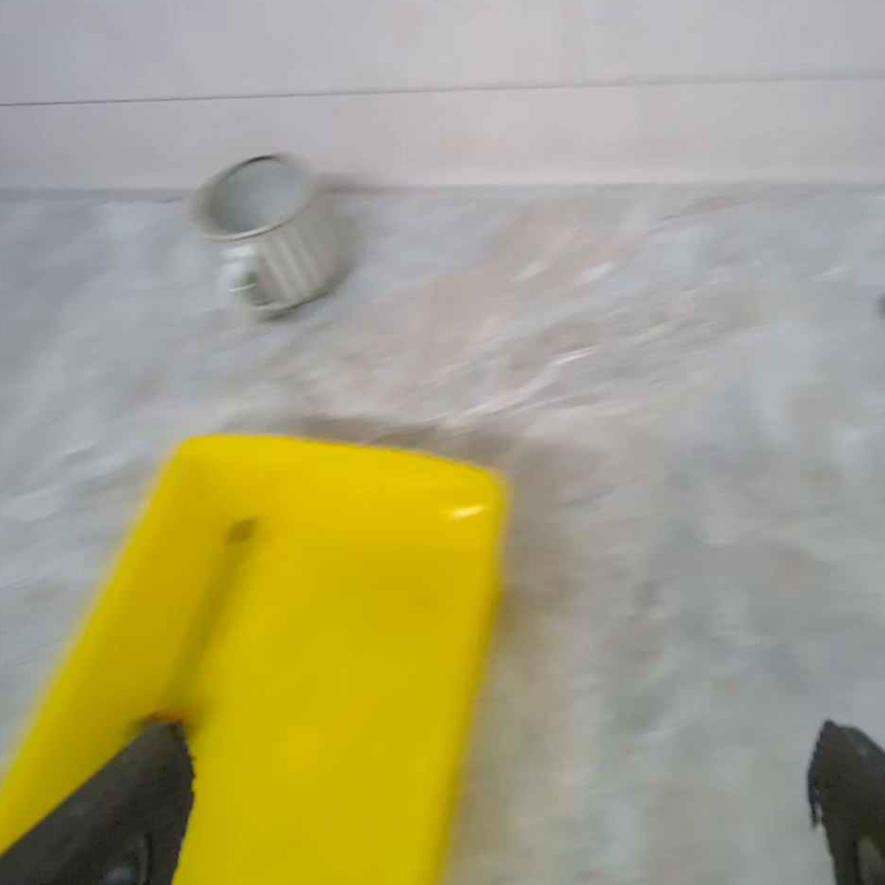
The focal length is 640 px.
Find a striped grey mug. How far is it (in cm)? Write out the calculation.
Position in the image: (268, 233)
Edge pixels: (240, 162), (305, 301)
Size in pixels = sqrt((305 - 240)^2 + (301 - 162)^2) = 153 px
True size: about 11.0 cm
Distance from the camera = focal length * true size / size in pixels = 640 * 11.0 / 153 = 46.0 cm
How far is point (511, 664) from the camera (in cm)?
31.9
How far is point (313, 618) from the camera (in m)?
0.347
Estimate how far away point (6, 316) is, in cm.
53.3
